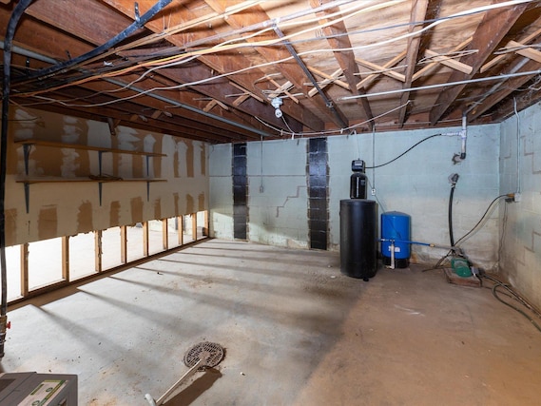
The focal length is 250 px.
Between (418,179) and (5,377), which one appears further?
(418,179)

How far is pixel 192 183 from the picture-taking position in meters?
5.47

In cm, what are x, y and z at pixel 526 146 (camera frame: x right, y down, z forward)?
(297, -65, 309)

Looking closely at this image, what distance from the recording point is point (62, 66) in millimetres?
1577

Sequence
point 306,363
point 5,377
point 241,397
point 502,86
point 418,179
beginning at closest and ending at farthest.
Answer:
point 5,377, point 241,397, point 306,363, point 502,86, point 418,179

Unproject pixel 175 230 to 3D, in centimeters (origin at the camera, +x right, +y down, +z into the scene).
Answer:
(-285, 82, 735)

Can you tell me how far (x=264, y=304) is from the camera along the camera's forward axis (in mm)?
2936

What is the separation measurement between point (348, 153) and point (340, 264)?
81.7 inches

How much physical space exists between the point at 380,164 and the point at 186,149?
12.6ft

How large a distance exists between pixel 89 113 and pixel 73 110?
21 cm

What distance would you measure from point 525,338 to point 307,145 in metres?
3.91

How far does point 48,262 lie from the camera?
4.35 meters

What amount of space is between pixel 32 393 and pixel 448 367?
2553 mm

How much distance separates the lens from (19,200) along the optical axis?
273cm

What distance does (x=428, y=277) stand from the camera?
149 inches

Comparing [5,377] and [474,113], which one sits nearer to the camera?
[5,377]

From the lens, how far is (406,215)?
4.17 m

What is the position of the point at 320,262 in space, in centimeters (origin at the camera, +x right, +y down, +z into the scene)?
(86, 104, 440)

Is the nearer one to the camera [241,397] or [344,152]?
[241,397]

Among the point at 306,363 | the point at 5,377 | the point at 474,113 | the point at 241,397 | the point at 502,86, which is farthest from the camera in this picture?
the point at 474,113

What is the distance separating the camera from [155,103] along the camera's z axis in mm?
2819

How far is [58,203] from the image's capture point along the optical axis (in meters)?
3.10

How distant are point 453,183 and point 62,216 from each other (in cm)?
567
